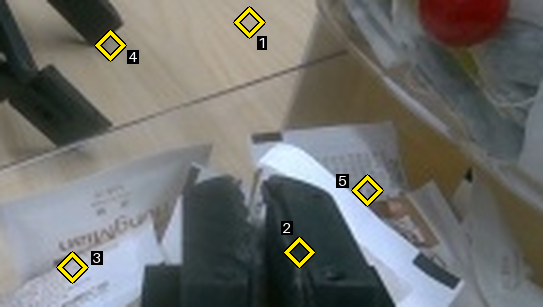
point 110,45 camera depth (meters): 0.36
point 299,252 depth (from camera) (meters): 0.08
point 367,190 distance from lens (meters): 0.20
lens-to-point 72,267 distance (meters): 0.18
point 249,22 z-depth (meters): 0.41
